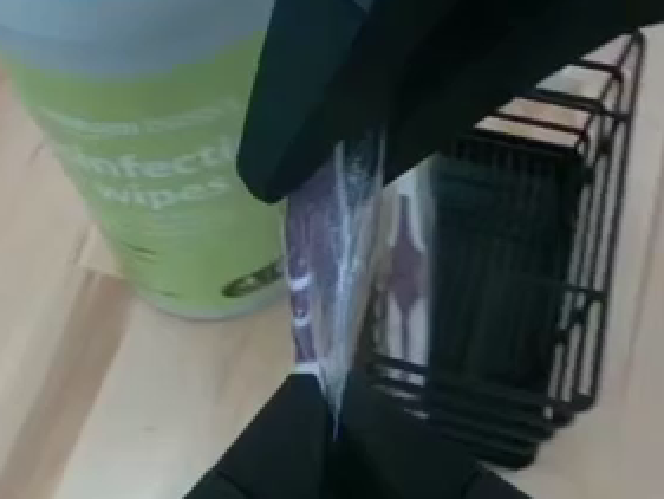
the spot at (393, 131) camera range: 0.12 m
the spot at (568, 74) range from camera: 0.41 m
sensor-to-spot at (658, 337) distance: 0.35 m
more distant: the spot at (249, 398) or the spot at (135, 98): the spot at (249, 398)
